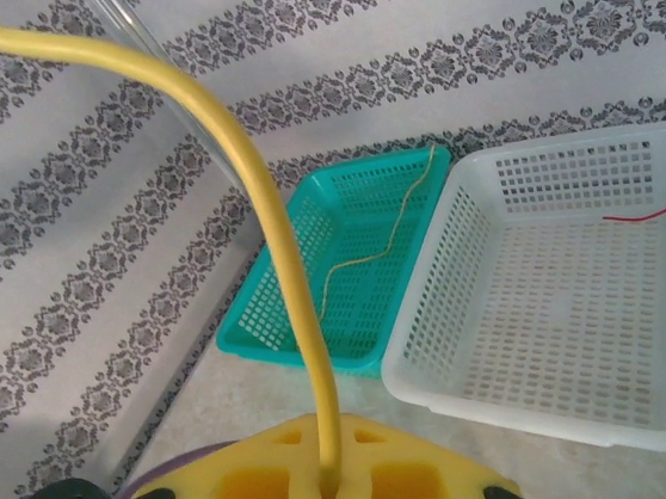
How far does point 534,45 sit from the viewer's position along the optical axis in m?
0.543

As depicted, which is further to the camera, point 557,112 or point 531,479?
point 557,112

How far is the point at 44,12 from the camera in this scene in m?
0.660

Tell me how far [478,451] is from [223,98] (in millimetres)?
670

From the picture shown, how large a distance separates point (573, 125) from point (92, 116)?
27.00 inches

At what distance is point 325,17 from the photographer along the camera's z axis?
24.39 inches

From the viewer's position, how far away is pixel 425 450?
0.074 m

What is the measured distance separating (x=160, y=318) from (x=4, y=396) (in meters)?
0.255

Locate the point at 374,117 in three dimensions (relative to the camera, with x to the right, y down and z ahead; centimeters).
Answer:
(6.2, -20.0, 71.9)

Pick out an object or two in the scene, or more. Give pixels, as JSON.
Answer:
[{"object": "yellow cable", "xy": [295, 268]}, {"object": "red cable", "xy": [655, 215]}]

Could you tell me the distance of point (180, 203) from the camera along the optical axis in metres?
0.842

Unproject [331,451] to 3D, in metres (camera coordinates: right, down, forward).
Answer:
(0.000, 0.030, 0.069)

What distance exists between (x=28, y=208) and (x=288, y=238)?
0.725 metres

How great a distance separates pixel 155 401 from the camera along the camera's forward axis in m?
0.803

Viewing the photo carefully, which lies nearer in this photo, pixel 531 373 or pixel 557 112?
pixel 531 373

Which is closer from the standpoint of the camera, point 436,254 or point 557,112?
point 436,254

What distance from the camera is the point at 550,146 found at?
560 mm

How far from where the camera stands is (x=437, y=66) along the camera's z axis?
2.005 ft
